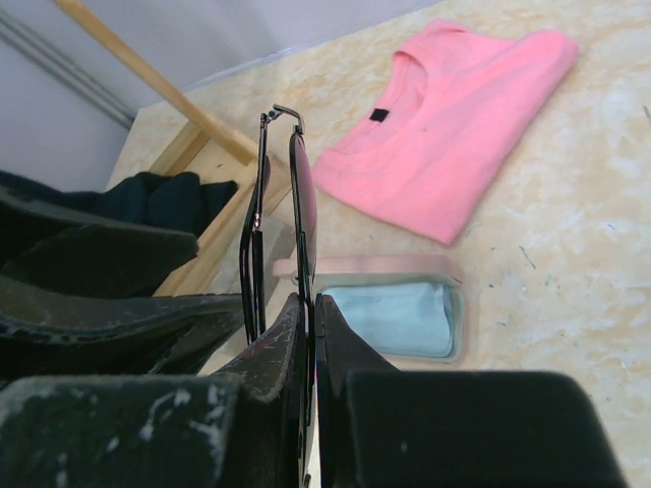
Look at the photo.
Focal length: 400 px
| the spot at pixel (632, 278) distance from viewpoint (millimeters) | 297 |
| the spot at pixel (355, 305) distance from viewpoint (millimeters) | 391 |
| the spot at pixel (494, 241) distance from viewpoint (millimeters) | 360 |
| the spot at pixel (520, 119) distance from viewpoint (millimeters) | 372 |
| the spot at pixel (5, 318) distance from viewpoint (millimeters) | 85 |
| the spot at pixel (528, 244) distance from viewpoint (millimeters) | 344 |
